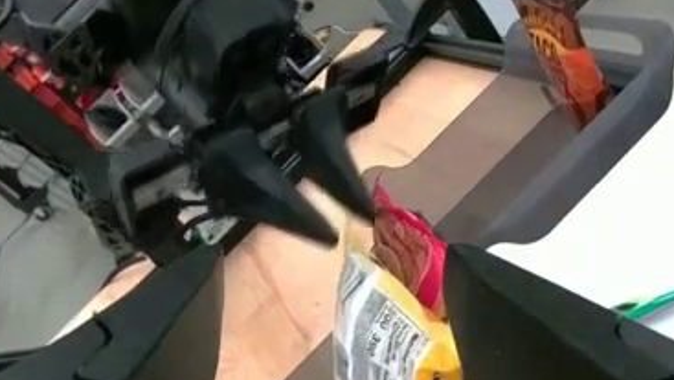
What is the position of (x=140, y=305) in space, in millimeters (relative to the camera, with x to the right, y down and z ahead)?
(-26, 15, 76)

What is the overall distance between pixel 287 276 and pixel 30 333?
3.00 meters

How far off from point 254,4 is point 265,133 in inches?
2.84

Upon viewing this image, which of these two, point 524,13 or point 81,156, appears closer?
point 524,13

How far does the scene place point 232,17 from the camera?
0.30m

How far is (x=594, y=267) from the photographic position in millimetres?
370

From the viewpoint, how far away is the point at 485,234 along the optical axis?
358mm

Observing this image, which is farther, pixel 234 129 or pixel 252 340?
pixel 252 340

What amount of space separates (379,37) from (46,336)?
2762mm

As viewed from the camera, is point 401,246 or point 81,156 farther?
point 81,156

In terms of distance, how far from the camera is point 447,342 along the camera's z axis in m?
0.28

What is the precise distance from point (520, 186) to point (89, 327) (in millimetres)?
437

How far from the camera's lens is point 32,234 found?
4226 millimetres

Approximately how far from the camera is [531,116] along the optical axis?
50.2cm

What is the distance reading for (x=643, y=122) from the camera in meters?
0.36

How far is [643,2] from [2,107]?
76.72 inches

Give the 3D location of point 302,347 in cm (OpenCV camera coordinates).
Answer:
(-3.0, 13.1, 50.0)

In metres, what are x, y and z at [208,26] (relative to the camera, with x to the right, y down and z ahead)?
(-0.069, -0.088, 0.310)

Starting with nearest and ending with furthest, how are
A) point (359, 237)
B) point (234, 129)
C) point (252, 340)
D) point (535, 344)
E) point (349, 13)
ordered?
point (535, 344) → point (234, 129) → point (359, 237) → point (252, 340) → point (349, 13)

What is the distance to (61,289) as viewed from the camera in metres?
3.17

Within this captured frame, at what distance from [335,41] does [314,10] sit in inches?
25.37

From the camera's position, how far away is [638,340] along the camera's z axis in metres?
0.07

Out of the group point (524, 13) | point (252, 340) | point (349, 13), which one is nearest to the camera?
point (524, 13)
